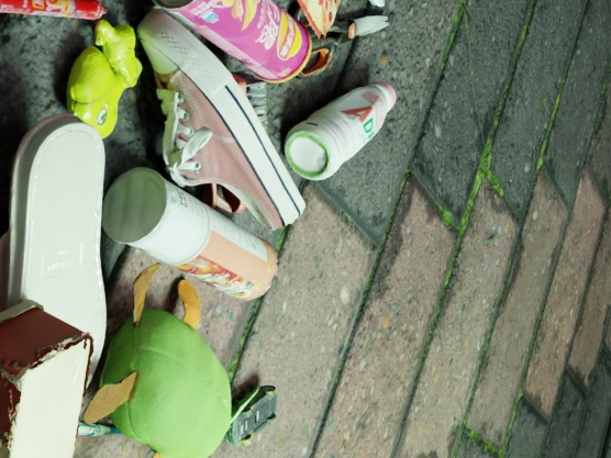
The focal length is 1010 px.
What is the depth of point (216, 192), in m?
0.971
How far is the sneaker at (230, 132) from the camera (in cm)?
91.8
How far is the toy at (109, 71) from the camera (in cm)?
85.9
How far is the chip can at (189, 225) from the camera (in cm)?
96.4
